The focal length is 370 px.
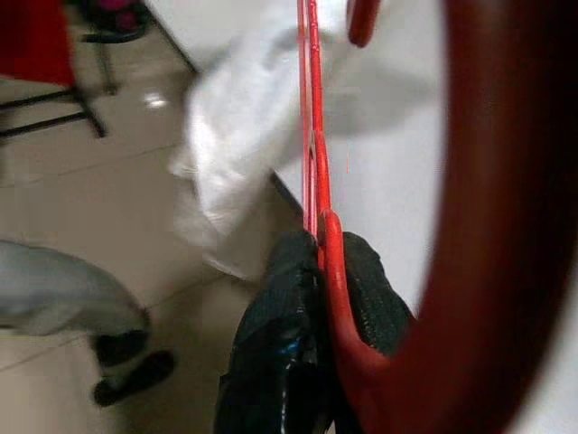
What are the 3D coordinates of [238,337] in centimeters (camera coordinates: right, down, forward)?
(-0.9, 2.2, 6.4)

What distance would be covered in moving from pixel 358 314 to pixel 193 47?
1.537 feet

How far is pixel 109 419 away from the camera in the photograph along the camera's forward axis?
79.9cm

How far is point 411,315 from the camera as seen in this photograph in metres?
0.066

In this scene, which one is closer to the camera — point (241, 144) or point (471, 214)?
point (471, 214)

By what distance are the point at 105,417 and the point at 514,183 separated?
3.219 feet

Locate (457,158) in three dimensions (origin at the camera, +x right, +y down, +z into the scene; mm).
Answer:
(26, -9, 57)

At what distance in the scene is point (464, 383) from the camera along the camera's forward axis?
5.3 centimetres

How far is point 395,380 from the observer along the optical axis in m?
0.061

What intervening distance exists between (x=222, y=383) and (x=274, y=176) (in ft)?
0.953

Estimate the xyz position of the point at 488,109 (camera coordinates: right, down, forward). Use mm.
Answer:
(29, -15, 52)

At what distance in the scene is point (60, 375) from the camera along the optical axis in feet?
2.723

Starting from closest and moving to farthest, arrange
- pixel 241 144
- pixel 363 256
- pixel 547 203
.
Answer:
1. pixel 547 203
2. pixel 363 256
3. pixel 241 144

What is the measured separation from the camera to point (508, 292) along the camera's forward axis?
0.050m

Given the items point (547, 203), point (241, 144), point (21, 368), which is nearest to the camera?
point (547, 203)

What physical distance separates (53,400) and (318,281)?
99.2 centimetres

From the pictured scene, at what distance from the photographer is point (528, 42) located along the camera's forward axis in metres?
0.049

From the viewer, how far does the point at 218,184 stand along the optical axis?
1.110 ft

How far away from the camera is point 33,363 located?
0.838 m

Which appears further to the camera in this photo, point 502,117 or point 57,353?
point 57,353

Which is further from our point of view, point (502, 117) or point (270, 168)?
point (270, 168)
